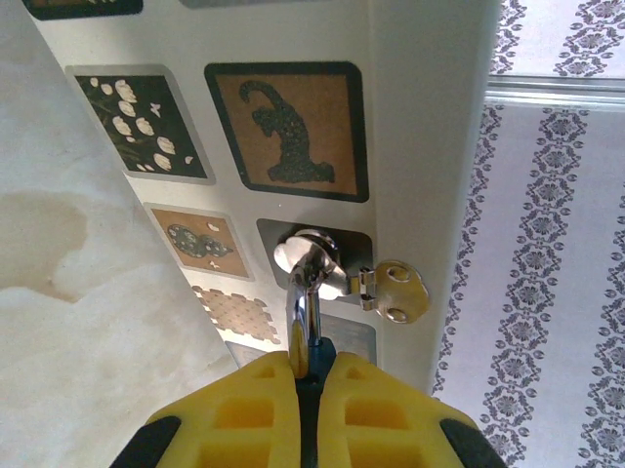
[request] Range to the polished silver staple @ <309, 255>?
[reply] around 92 millimeters
[request] Which of the spot at <172, 46> and the spot at <608, 177> is at the front, depth-wise?
[reply] the spot at <172, 46>
[request] How far would I have to move to get from the spot at <608, 177> to the polished silver staple @ <309, 255> in a straight line?
[reply] around 729 millimeters
